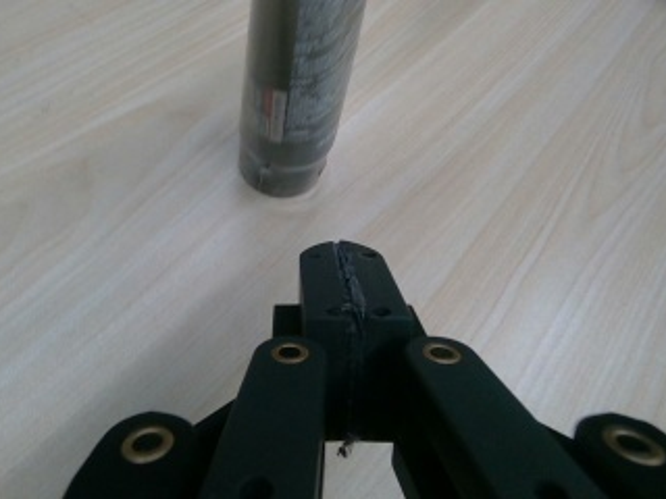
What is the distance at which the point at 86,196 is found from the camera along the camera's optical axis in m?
0.175

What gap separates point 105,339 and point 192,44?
0.154m

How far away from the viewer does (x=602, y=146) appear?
0.253 meters

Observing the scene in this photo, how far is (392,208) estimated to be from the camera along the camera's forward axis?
0.206m

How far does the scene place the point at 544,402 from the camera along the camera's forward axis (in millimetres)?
183

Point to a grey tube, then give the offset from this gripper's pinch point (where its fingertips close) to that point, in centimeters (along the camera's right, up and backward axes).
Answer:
(298,94), offset (-1.3, 5.8, -3.6)

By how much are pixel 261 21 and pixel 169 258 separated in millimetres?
92

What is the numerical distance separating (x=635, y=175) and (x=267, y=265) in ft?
0.664

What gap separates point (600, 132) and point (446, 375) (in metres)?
0.244

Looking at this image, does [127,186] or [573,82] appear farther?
[573,82]

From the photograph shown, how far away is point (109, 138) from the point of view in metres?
0.189

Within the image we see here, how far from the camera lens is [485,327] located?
19.1 centimetres

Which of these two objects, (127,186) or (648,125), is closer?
(127,186)

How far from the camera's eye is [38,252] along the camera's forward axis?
16.2 centimetres

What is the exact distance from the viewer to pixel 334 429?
0.267 feet

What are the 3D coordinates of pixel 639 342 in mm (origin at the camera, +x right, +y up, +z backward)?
(132, -40, -205)

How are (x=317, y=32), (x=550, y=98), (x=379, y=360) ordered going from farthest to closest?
(x=550, y=98) → (x=317, y=32) → (x=379, y=360)

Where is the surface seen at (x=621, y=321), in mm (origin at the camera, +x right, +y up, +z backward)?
(126, -31, -207)
